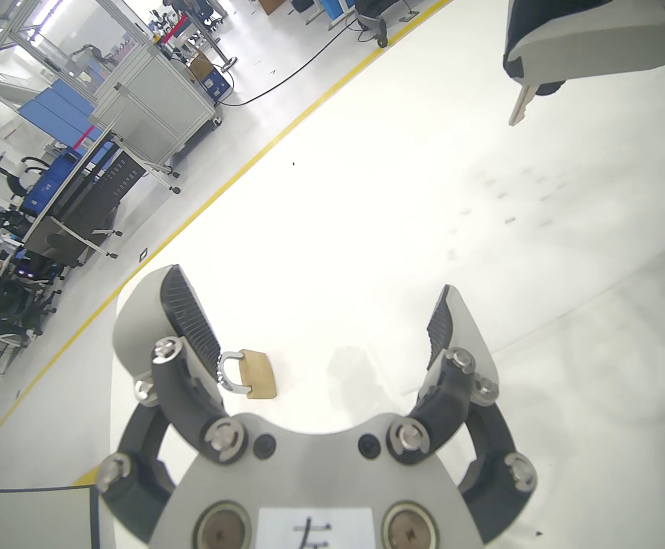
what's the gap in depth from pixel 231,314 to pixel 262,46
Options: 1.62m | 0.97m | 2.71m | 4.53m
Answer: 2.71m
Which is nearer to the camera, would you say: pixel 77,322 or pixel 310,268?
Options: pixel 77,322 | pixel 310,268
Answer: pixel 310,268
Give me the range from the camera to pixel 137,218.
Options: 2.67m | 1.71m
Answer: 2.67m
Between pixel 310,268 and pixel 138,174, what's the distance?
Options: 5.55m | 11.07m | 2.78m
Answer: 2.78m
